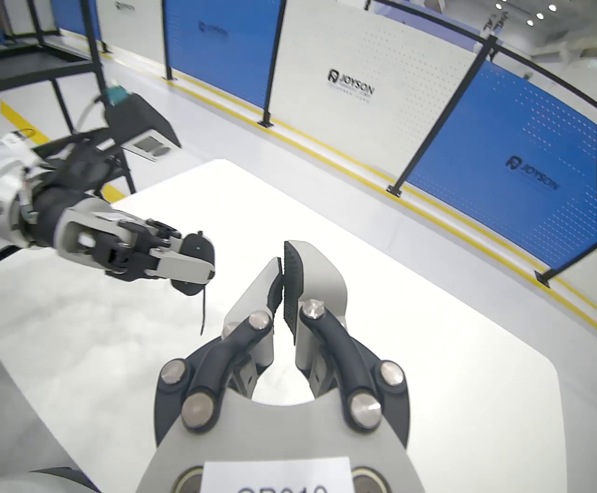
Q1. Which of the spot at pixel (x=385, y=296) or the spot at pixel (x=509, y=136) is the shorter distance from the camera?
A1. The spot at pixel (x=385, y=296)

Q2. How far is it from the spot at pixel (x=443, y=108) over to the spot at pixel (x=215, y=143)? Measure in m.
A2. About 1.338 m

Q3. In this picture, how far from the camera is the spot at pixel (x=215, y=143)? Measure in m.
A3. About 1.472 m

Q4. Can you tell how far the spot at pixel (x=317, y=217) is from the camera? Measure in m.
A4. About 0.556 m

